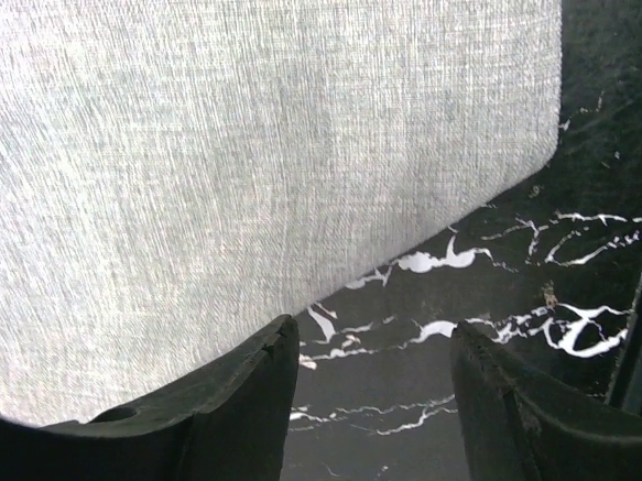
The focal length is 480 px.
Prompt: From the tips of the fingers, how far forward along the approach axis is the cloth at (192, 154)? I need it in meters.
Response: The cloth at (192, 154): 0.045 meters.

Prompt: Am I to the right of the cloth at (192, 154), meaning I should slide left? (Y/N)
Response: Y

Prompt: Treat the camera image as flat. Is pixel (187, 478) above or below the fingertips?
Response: Pixel (187, 478) appears below the fingertips in the camera image.

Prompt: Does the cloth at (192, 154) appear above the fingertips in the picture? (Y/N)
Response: Y.

